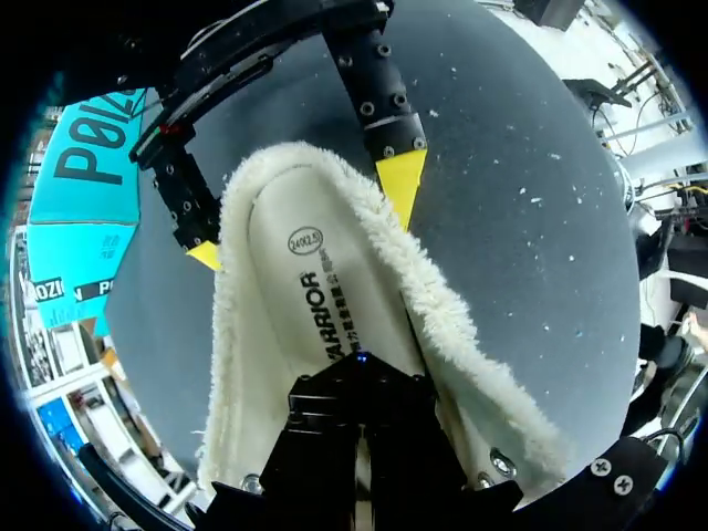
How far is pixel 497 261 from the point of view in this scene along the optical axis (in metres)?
0.109

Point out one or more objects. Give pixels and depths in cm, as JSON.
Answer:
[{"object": "white insole", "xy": [290, 300], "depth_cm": 10.2}]

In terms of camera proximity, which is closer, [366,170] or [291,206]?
[291,206]

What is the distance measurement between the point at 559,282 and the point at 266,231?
163mm

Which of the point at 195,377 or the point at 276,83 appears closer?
the point at 276,83

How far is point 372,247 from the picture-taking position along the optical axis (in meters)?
0.091

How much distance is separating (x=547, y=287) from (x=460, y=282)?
57 millimetres

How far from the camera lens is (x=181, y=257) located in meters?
0.149

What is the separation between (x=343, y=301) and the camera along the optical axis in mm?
100

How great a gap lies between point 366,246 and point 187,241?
84 mm

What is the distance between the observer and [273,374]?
0.093 meters

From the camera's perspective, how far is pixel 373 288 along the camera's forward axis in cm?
9.6

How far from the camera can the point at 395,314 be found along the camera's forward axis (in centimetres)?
9.4

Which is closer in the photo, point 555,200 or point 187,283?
point 555,200

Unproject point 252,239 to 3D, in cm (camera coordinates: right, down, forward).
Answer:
(-4.9, -1.5, 9.9)

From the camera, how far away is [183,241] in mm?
87

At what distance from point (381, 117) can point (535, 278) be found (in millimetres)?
115

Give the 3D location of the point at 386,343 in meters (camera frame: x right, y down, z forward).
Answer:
(0.011, 0.031, 0.097)
